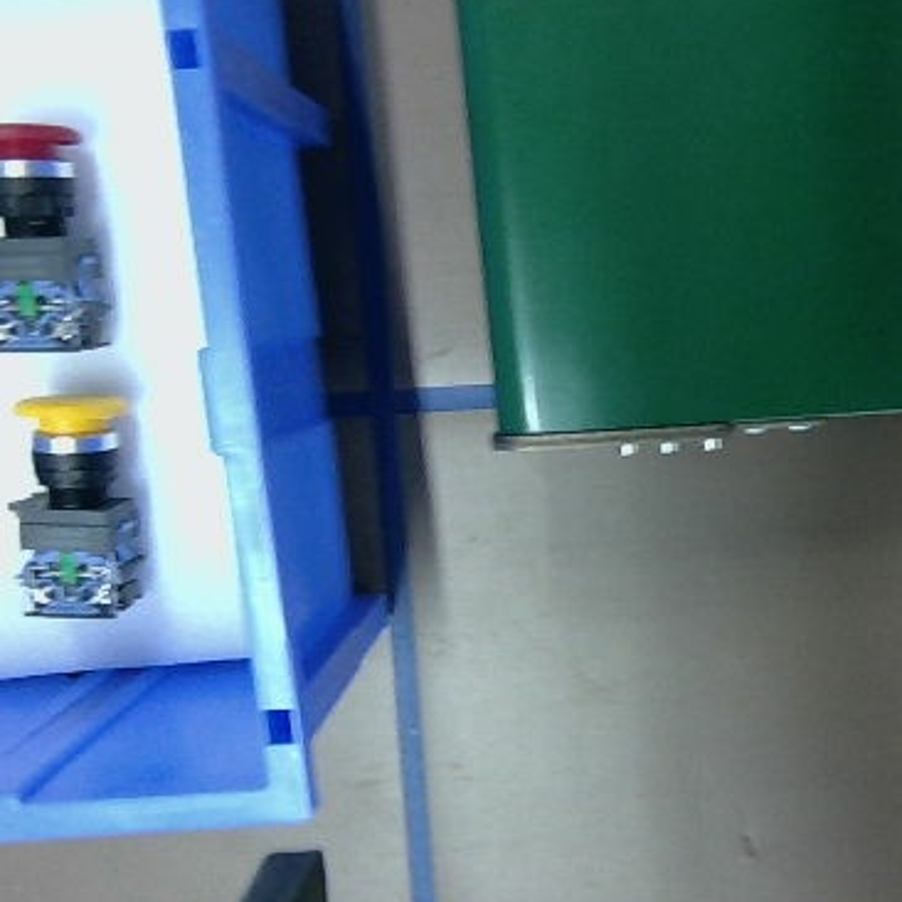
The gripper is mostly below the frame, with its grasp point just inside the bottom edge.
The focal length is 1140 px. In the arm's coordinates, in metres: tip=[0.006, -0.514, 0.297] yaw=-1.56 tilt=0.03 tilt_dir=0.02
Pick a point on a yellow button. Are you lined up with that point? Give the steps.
Yellow button: pixel (62, 415)
Spot straight below the gripper: (635, 540)
Error right in the picture ≈ -0.200 m
Error up in the picture ≈ 0.058 m
Picture right, in the arm's axes = (cos(yaw), sin(yaw)) = (cos(-1.56), sin(-1.56)) = (0.011, -1.000)
Picture up, in the arm's axes = (-sin(yaw), cos(yaw)) = (1.000, 0.011)
Move = error right * picture right + error up * picture up = -0.200 * (0.011, -1.000) + 0.058 * (1.000, 0.011) = (0.056, 0.201) m
Target = tip + move = (0.006, -0.514) + (0.056, 0.201) = (0.062, -0.313) m
Length of the move = sqrt(0.056^2 + 0.201^2) = 0.209 m
Lined up (within 0.02 m)? 0.209 >= 0.02, so no
